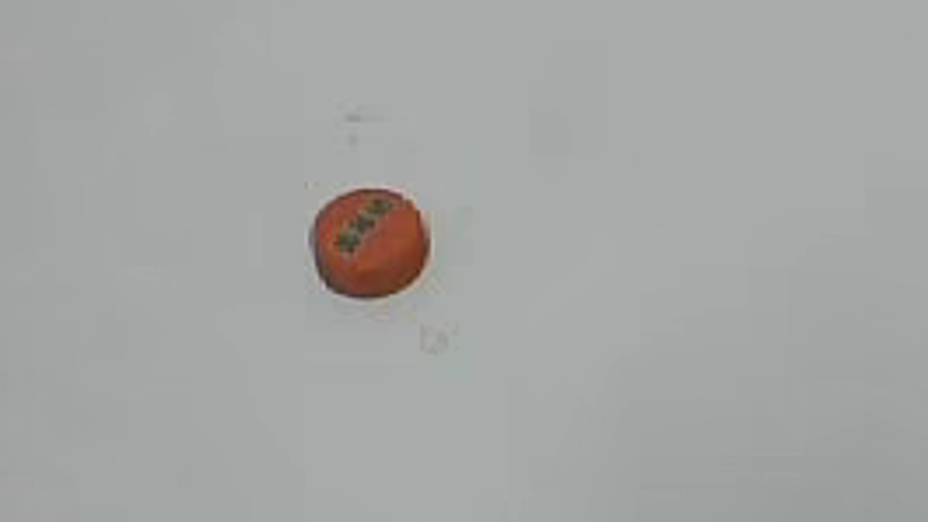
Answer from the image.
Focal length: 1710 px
How wide is the small cap at (372, 243), for grasping purposes? No need to be exact.
Approximately 28 mm.

what depth is the small cap at (372, 243) at
No need to be exact.
Approximately 427 mm.

